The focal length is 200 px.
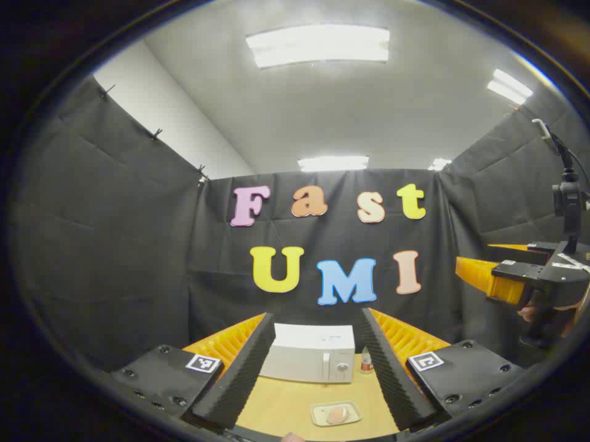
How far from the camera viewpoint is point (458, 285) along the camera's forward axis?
2.893 ft

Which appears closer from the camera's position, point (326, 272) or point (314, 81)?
point (326, 272)

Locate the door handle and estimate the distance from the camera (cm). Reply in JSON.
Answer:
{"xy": [326, 366], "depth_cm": 58.3}

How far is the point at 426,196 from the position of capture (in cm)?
125.1

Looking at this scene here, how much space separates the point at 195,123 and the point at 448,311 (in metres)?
3.556

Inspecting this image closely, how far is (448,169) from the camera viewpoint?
1182 mm

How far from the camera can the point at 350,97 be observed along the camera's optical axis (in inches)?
75.30

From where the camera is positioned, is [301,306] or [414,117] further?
[414,117]

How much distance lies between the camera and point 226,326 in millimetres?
1158

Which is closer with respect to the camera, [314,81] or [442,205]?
[442,205]

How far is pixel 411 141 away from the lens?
2.388 meters

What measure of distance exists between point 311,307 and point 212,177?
236.8cm

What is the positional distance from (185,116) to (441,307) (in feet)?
11.447

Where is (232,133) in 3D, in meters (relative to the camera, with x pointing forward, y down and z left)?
(2.846, -1.639, 1.071)

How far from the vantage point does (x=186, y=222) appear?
53.95 inches

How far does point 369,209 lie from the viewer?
51.17 inches

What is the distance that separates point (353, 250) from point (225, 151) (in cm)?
278.4

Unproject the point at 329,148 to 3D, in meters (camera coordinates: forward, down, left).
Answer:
(3.049, -1.394, -0.546)
